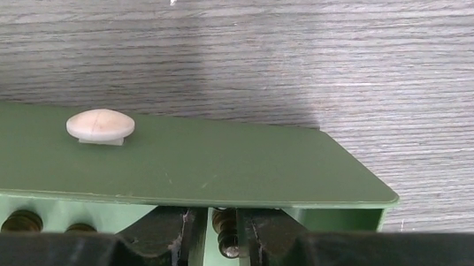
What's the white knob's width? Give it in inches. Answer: 0.4
